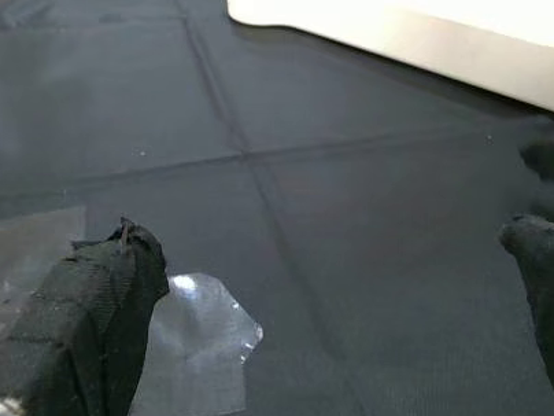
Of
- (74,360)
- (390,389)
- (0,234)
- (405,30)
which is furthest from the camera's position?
(405,30)

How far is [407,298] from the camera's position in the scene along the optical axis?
0.638 feet

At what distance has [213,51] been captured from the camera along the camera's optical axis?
0.347 meters

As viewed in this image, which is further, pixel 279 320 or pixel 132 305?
pixel 279 320

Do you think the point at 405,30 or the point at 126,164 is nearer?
the point at 126,164

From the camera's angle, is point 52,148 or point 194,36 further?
point 194,36

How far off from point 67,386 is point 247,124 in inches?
8.73

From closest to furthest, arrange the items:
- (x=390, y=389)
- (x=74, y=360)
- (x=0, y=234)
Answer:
(x=74, y=360) → (x=390, y=389) → (x=0, y=234)

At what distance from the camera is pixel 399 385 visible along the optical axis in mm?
168

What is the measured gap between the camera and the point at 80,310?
2.83 inches

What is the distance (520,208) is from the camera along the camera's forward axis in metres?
0.226

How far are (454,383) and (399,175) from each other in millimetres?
105

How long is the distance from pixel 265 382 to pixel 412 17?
238mm

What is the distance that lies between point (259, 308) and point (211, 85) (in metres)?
0.164

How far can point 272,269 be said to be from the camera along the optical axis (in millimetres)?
203

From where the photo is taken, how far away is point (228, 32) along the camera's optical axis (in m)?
0.373

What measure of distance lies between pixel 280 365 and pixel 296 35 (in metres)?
0.258

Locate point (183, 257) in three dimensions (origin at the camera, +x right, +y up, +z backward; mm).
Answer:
(-34, -18, -207)

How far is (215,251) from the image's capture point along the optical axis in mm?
210

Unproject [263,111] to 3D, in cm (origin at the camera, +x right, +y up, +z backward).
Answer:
(-0.6, 5.0, -29.0)

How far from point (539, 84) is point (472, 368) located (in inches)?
7.12

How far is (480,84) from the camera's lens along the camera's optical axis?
312mm

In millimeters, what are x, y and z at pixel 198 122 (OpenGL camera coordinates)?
(-39, 43, -282)
